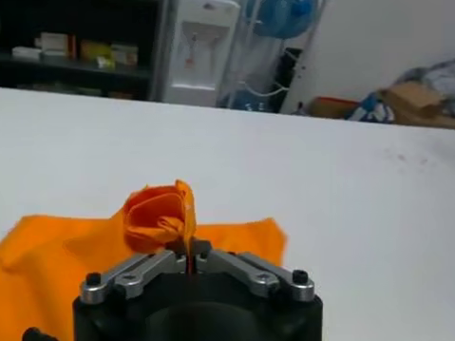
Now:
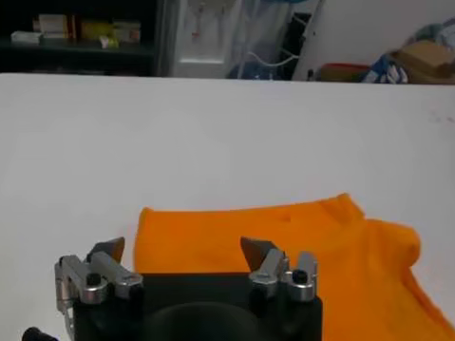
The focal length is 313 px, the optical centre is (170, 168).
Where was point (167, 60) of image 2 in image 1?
[161, 83]
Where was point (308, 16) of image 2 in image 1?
[298, 52]
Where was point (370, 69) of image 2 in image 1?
[359, 106]
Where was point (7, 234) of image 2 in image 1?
out of view
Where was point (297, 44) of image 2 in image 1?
[287, 76]
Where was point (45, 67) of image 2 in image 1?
[43, 82]
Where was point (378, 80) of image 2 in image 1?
[365, 116]
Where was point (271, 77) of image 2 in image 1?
[261, 106]
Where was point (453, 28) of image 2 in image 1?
[438, 72]
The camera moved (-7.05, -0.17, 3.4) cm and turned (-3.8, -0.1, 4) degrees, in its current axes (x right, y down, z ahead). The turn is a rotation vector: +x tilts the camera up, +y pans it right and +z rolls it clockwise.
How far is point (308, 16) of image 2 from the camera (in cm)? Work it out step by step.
Match in image 1: (298, 52)
Lens distortion: small
Corrected for the turn = (298, 52) rotated by (3.8, 0.1, -4) degrees = (293, 19)
Parallax in x = 293 - 308 = -15 px
Pixels from centre = 293 - 170 = 123 px
Depth = (focal length * move right - pixels from centre * move ahead) / parallax = (313 * (-7.05) - 123 * 3.4) / (-15) = (-2206.65 - 418.2) / (-15) = -2624.85 / (-15) = 175.0 cm
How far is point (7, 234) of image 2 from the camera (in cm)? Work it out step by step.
Match in image 1: out of view, so can't triangulate
Depth ≈ 30.4 cm
